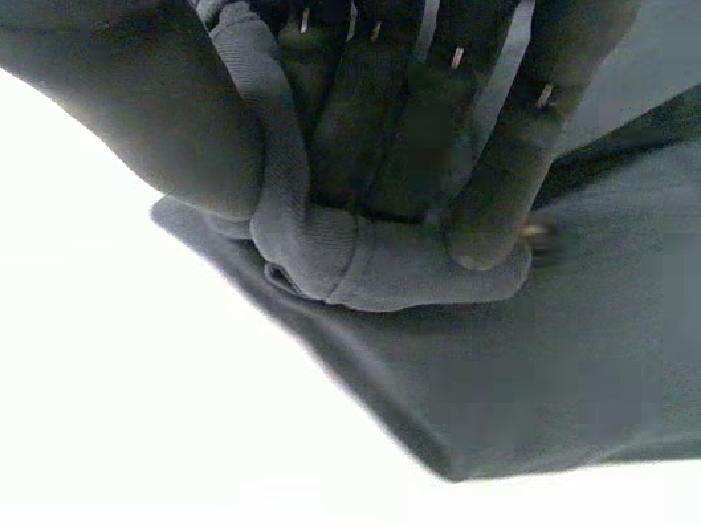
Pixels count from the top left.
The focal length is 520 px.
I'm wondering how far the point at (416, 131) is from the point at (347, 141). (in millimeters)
17
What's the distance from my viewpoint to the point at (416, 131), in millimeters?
124
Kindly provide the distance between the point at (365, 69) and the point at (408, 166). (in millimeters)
24
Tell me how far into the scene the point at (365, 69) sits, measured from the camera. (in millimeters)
119
